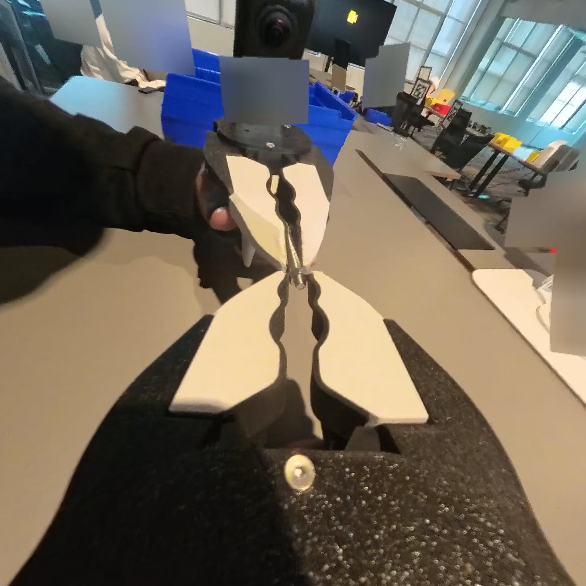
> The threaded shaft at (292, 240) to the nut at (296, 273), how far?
I'd say 2.3 cm.
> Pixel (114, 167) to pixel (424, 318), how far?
I'd say 34.4 cm.
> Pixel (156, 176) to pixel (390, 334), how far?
I'd say 26.1 cm.
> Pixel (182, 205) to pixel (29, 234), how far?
I'd say 13.5 cm.
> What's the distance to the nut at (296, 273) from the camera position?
Roughly 13.5 cm from the viewpoint.
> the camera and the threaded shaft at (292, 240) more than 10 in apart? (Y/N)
N
